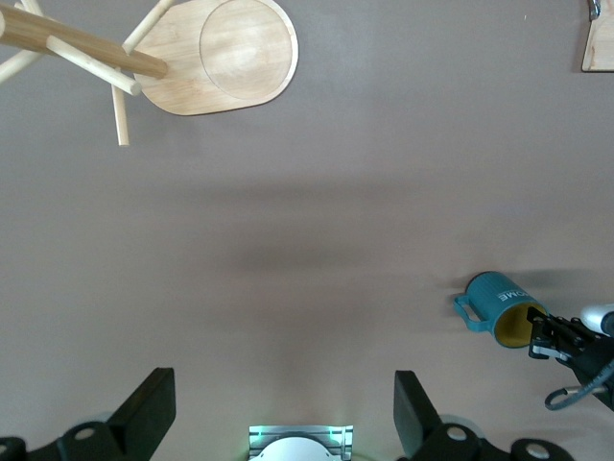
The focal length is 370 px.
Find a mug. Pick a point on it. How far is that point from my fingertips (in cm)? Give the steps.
Where the fingertips would meet: at (286, 375), depth ≈ 16.4 cm
Mug: at (497, 302), depth ≈ 52.1 cm
Forward = object depth - fingertip depth = 52.1 - 16.4 = 35.7 cm
Right of the fingertips ≈ 27.4 cm
Down from the fingertips ≈ 3.3 cm
Total distance = √(forward² + right² + down²) = √(35.7² + 27.4² + 3.3²) = 45.1 cm
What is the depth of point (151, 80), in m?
0.474
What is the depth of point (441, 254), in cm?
58.3
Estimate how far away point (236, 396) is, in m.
0.661
